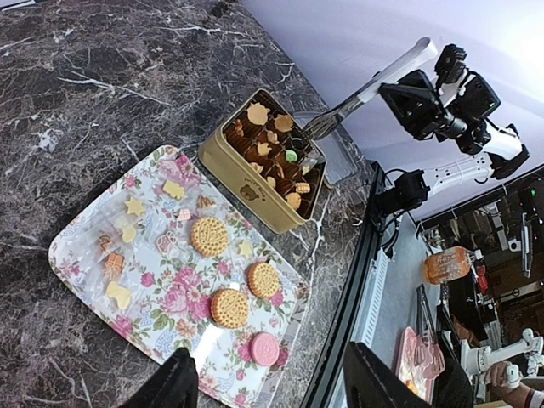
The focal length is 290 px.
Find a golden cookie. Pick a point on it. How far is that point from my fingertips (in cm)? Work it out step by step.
Where the fingertips would meet: pixel (271, 359), depth ~ 9.2 cm
Golden cookie: pixel (208, 233), depth ~ 33.6 cm
Forward = object depth - fingertip depth = 33.6 - 9.2 = 24.4 cm
Right of the fingertips ~ -6.8 cm
Down from the fingertips ~ -2.1 cm
Total distance = sqrt(forward**2 + right**2 + down**2) = sqrt(24.4**2 + (-6.8)**2 + (-2.1)**2) = 25.4 cm
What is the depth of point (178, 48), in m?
0.451
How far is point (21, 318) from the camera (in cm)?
17.7
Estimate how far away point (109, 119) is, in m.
0.313
